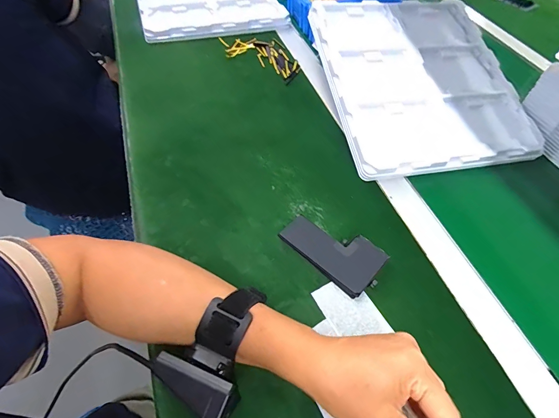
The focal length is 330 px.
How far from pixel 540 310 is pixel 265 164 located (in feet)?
1.342

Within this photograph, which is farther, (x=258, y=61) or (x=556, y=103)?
(x=258, y=61)

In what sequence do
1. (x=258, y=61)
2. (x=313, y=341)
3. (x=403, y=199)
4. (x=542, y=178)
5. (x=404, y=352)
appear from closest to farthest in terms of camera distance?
1. (x=404, y=352)
2. (x=313, y=341)
3. (x=403, y=199)
4. (x=542, y=178)
5. (x=258, y=61)

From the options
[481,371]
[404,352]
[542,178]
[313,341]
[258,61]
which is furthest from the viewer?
[258,61]

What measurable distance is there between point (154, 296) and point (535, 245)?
1.584ft

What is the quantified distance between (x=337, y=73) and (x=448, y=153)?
0.643 feet

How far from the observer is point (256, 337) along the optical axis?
0.817 ft

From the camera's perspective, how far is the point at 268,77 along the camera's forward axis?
1.865 ft

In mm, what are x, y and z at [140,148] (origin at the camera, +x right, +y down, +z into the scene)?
(-186, -81, 449)

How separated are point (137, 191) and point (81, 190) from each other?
1.112ft

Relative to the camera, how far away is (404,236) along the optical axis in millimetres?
383

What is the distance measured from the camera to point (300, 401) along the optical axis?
0.906 ft

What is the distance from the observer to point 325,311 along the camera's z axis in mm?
324

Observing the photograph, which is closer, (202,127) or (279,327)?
(279,327)

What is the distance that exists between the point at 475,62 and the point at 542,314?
0.392 metres

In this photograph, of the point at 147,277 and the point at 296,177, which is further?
the point at 296,177

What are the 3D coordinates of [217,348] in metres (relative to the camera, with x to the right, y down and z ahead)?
(-0.047, 0.106, 0.250)

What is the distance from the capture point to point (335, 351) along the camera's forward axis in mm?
238

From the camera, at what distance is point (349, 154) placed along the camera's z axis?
460 millimetres

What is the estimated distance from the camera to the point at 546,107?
464mm

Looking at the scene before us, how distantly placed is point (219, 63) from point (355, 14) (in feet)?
0.789

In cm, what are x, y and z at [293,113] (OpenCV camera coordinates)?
(2.2, -14.7, 50.9)

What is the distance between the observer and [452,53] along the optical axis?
532 mm
